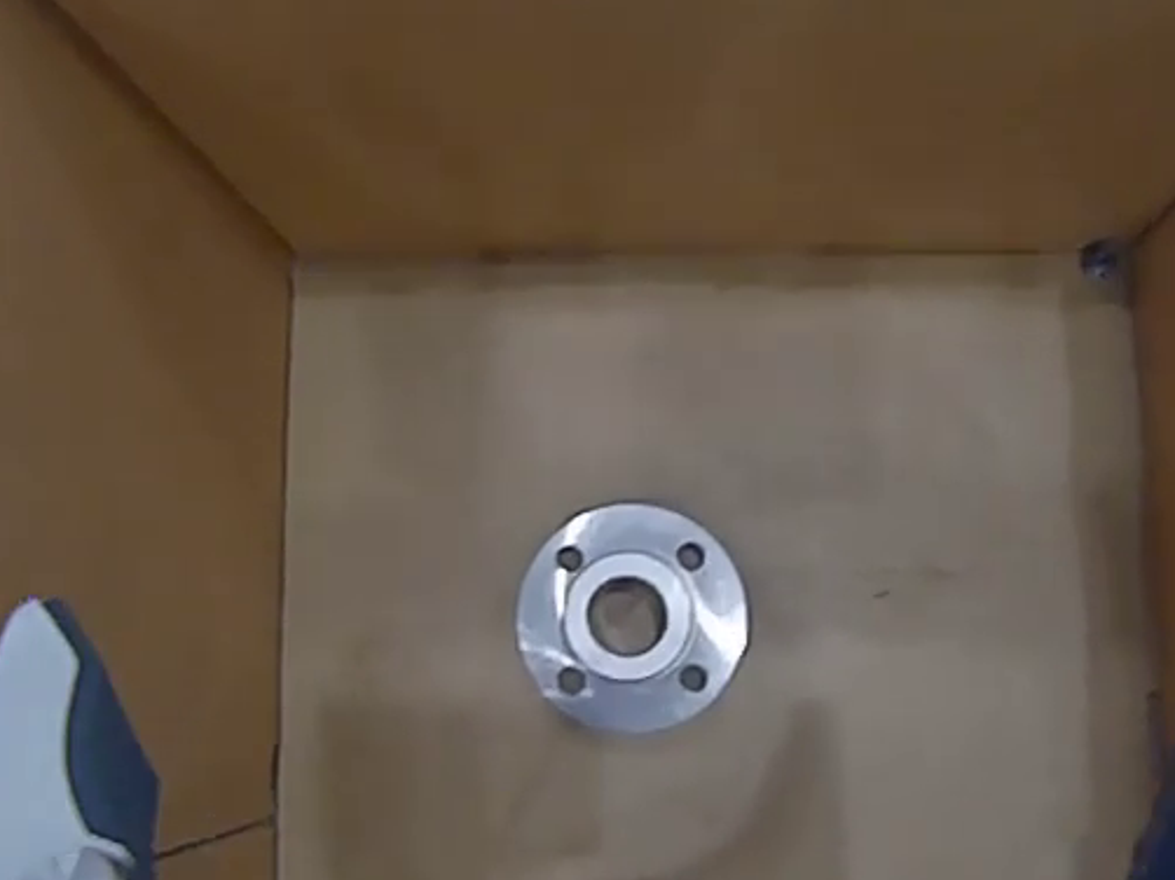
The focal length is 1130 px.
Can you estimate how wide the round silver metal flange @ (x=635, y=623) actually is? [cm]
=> Approx. 5.7cm
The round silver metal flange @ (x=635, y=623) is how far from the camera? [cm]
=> Approx. 27.8cm
